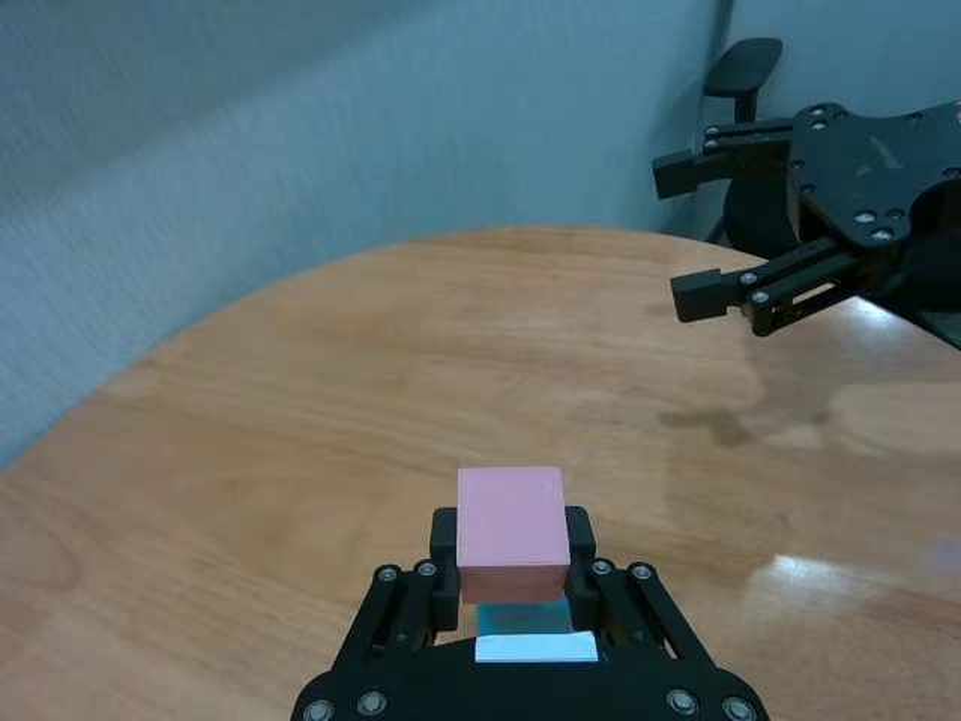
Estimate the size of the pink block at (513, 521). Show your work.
Actual size ≈ 3.7 cm
Endpoints: (513, 467), (513, 601)
Apparent size = 601 - 467 = 134 px
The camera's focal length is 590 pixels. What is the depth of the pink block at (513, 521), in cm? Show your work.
Distance from the camera = focal length · actual size / apparent size = 590 · 3.7 / 134 = 16.3 cm
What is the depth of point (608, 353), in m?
0.348
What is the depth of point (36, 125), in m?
0.328
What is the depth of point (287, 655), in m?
0.254
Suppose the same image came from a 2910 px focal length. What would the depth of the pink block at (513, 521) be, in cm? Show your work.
Distance from the camera = focal length · actual size / apparent size = 2910 · 3.7 / 134 = 80.4 cm
